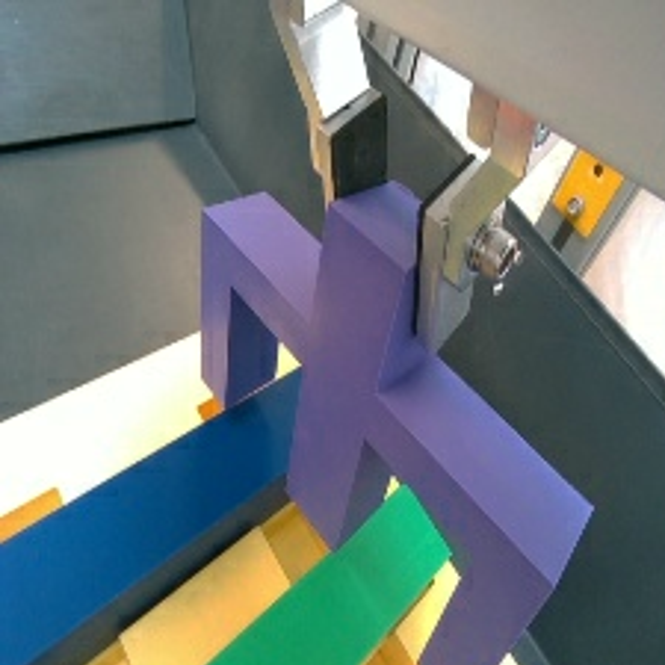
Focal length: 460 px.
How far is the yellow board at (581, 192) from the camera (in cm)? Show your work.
True span ≈ 3.2 cm
Endpoints: (563, 181), (608, 208)
Span in the image = sqrt((608 - 563)^2 + (208 - 181)^2) = 52 px
Depth = focal length * true span / span in the image = 460 * 3.2 / 52 = 28.3 cm
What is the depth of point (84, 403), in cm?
23.4
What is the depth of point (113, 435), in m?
0.23
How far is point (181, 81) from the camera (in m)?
0.45
